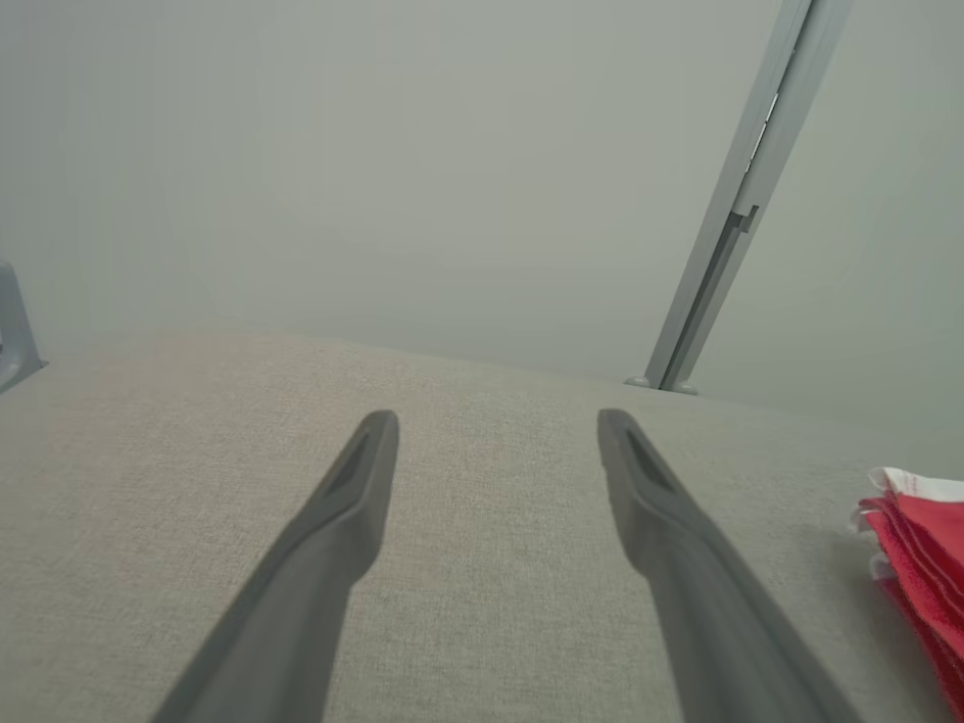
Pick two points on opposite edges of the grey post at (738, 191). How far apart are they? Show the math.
True span ≈ 6.7 cm
Opposite edges: (717, 182), (769, 204)
Apparent span = √((769 - 717)² + (204 - 182)²) = 56 px
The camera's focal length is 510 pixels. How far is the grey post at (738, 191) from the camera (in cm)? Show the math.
Distance = focal length · true span / apparent span = 510 · 6.7 / 56 = 61.0 cm
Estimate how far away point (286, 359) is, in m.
0.364
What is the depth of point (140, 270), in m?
0.665
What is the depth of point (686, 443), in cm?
34.6
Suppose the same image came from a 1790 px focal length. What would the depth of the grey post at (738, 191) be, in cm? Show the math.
Distance = focal length · true span / apparent span = 1790 · 6.7 / 56 = 214.2 cm
